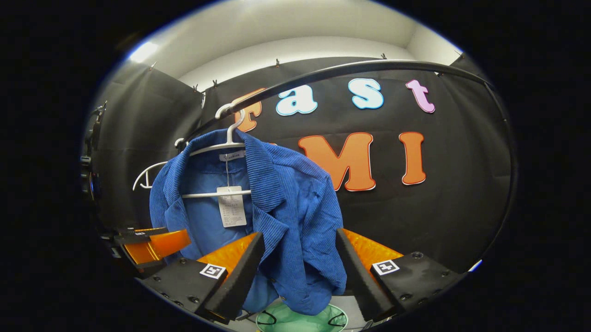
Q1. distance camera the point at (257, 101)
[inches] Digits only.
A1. 9.0

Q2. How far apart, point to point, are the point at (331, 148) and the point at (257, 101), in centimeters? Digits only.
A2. 53.4

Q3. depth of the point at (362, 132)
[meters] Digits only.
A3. 0.673

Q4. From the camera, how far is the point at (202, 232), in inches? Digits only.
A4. 9.5

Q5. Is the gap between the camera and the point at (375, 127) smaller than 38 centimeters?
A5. no

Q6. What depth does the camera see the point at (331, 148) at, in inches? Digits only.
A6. 27.8

